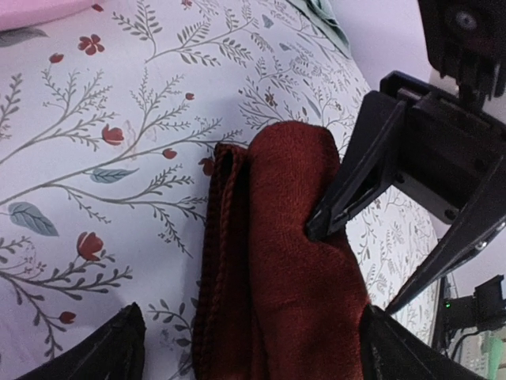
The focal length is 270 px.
- How far ahead of your fingertips is the red-brown towel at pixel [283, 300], counting only the way the gripper faces, in centimeters? Digits only.
= 1.2
- How far to the left or right of where the gripper is pointing is the red-brown towel, in centimeters?
= 1.3 to the right
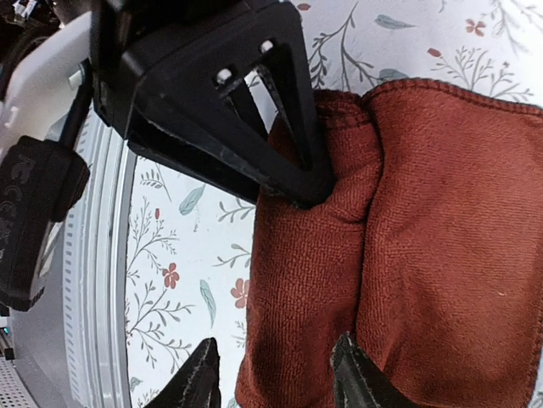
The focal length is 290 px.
- How far ahead of your fingertips is the towel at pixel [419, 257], counting only the way the gripper faces, in centimeters? Digits only.
= 3.0
- How far to the left or right of where the gripper is pointing is the towel, in centimeters?
= 6.3 to the right
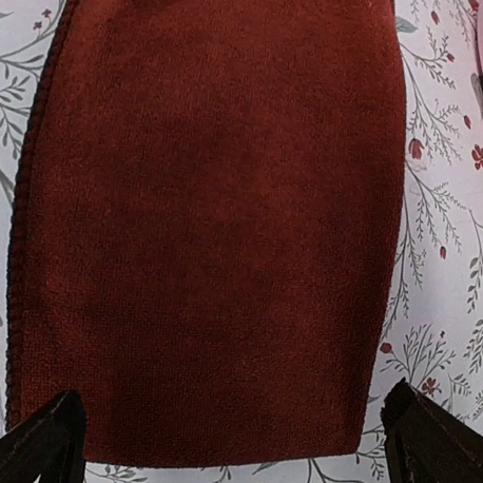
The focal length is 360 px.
- How far ahead of your fingertips is the red-brown towel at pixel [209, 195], counting only the way the gripper faces, in centimeters? Digits only.
= 5.4
- How far to the left or right of where the gripper is pointing is the red-brown towel, in centimeters?
= 0.8 to the left
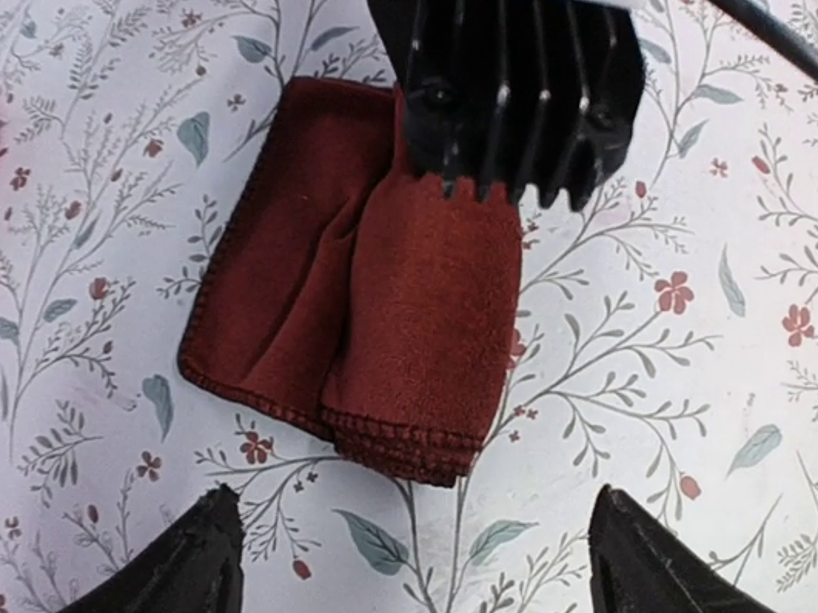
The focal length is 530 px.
- How far ahead of your fingertips is the towel at pixel [352, 316], counting only the way the gripper faces, in centimeters? Digits only.
= 8.6
- How far to the left or right of where the gripper is pointing is the towel at pixel [352, 316], in centimeters?
= 2.2 to the left
